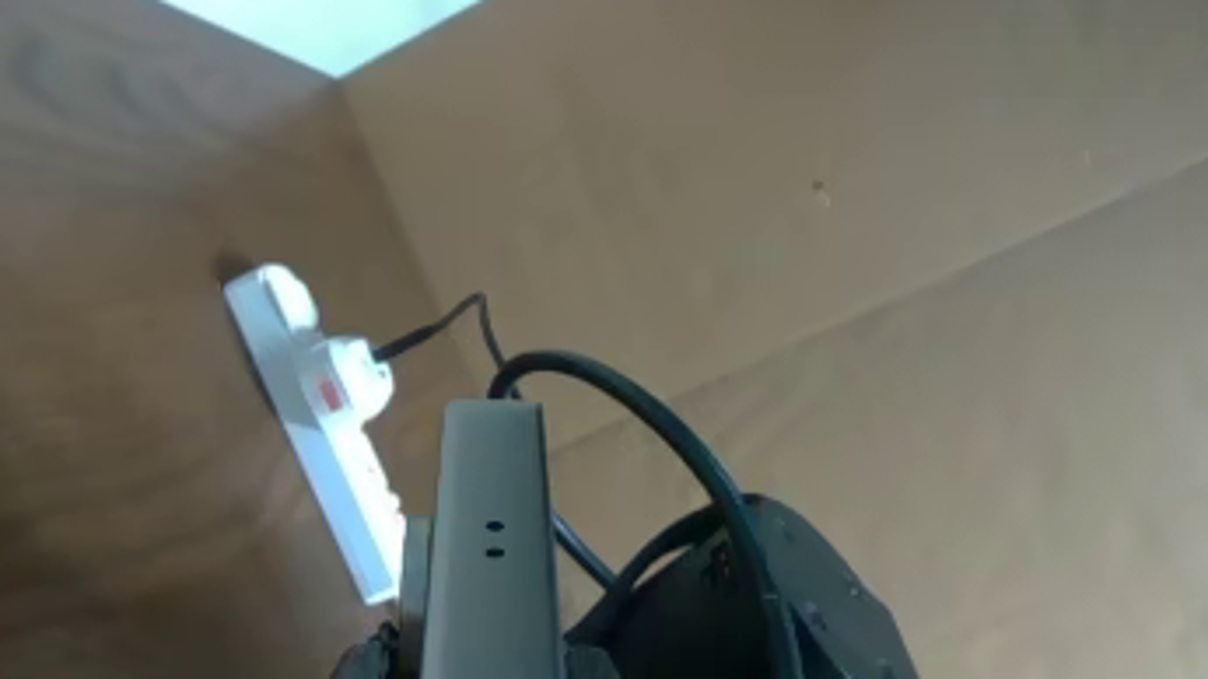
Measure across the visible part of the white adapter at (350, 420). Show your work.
Actual size ≈ 5.8 cm
Opposite edges: (292, 447), (384, 405)
Size in the image = √((384 − 292)² + (447 − 405)²) = 101 px
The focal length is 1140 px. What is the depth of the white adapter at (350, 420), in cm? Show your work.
Distance from the camera = focal length × actual size ÷ size in the image = 1140 × 5.8 ÷ 101 = 65.5 cm
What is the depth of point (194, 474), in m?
0.55
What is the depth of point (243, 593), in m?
0.54
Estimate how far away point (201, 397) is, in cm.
58.7
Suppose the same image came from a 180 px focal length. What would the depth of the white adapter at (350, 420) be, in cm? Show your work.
Distance from the camera = focal length × actual size ÷ size in the image = 180 × 5.8 ÷ 101 = 10.3 cm
